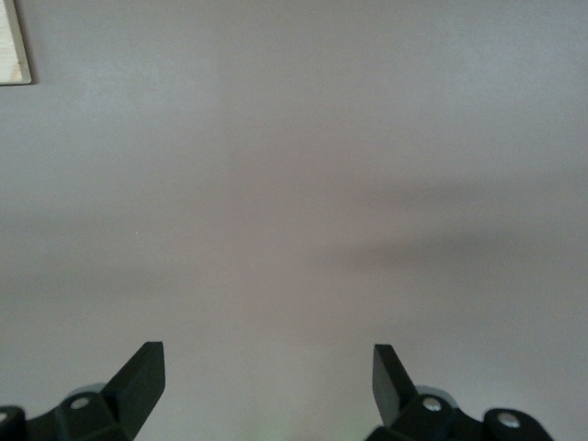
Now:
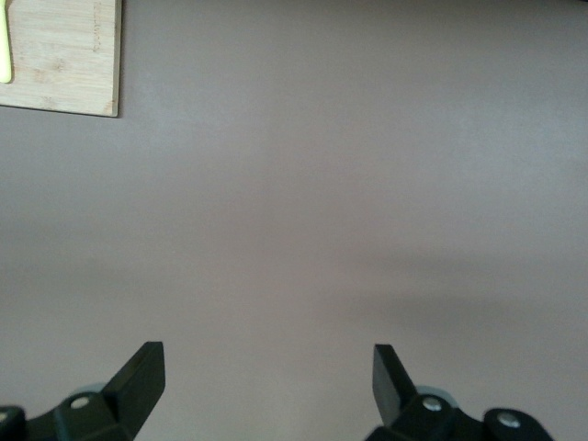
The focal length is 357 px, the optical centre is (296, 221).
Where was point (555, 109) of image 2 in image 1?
out of view
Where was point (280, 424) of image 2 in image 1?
[289, 393]
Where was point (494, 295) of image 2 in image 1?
[505, 226]
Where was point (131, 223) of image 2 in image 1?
[82, 208]
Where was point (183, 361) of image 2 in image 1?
[174, 347]
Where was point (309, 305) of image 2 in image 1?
[299, 268]
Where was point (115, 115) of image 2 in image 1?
[28, 81]
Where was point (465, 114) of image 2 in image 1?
[453, 14]
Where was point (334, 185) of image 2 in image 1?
[307, 126]
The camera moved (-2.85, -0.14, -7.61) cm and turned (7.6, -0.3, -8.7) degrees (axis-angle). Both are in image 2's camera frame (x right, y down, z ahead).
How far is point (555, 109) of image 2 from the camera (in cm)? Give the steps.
Same point in image 1: out of view, so can't triangulate
Depth by eye ≈ 53.1 cm
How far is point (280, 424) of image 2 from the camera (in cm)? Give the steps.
Same point in image 1: (289, 393)
Lens distortion: small
With the camera's turn undone = (289, 393) rotated by (-7.6, 0.3, 8.7) degrees = (259, 452)
Disparity in y = 452 − 424 = 28 px
Pixels from centre = 452 − 221 = 231 px
Depth = (focal length × move down − pixels from centre × move ahead) / disparity = (357 × (-0.14) − 231 × (-7.61)) / 28 = (-49.98 − (-1757.91)) / 28 = 1707.93 / 28 = 61.0 cm
